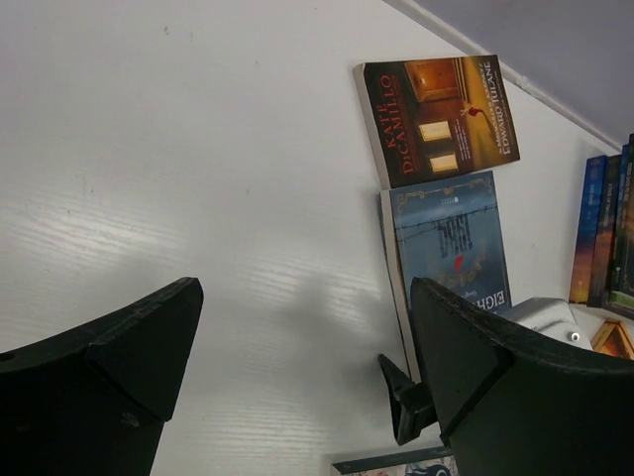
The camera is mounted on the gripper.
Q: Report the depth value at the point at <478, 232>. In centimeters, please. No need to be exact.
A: 41 cm
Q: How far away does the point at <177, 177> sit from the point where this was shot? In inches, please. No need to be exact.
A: 12 in
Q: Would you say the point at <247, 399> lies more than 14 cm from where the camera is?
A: yes
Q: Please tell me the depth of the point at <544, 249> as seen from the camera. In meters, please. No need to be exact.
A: 0.49 m
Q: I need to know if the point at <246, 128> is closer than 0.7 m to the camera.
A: yes
